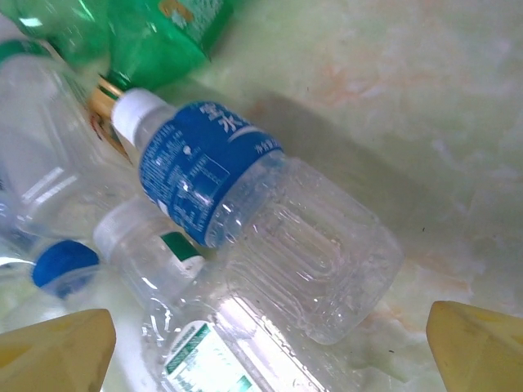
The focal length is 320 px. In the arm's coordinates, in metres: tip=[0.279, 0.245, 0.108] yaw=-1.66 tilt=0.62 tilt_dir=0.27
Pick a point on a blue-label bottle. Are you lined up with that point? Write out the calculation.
Blue-label bottle: pixel (261, 212)
Going straight down, the gripper lands at: (309, 282)
Gap right in the image ≈ -0.013 m
Gap up in the image ≈ 0.036 m
Image right, in the arm's axes = (cos(yaw), sin(yaw)) = (cos(-1.66), sin(-1.66)) = (-0.089, -0.996)
Image up, in the arm's axes = (-sin(yaw), cos(yaw)) = (0.996, -0.089)
Move = gap right · image right + gap up · image up = -0.013 · (-0.089, -0.996) + 0.036 · (0.996, -0.089) = (0.037, 0.010) m
Goal = tip + move = (0.279, 0.245) + (0.037, 0.010) = (0.316, 0.255) m
Length of the move = √(0.037² + 0.010²) = 0.038 m
Lined up (within 0.02 m)? 0.038 ≥ 0.02, so no
